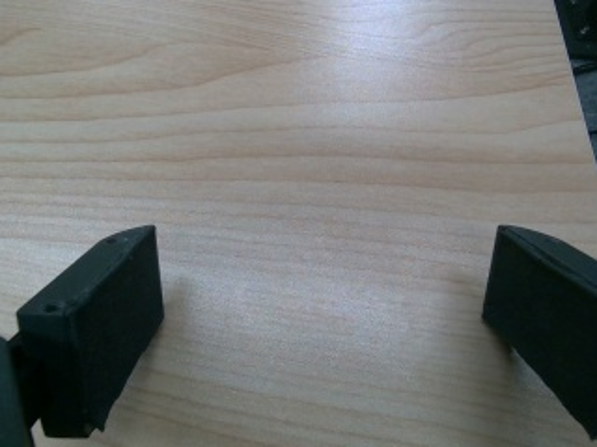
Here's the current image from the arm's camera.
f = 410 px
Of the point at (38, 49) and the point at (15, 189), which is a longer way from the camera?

the point at (38, 49)

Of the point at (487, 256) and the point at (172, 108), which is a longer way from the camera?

the point at (172, 108)

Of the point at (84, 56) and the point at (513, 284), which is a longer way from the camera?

the point at (84, 56)

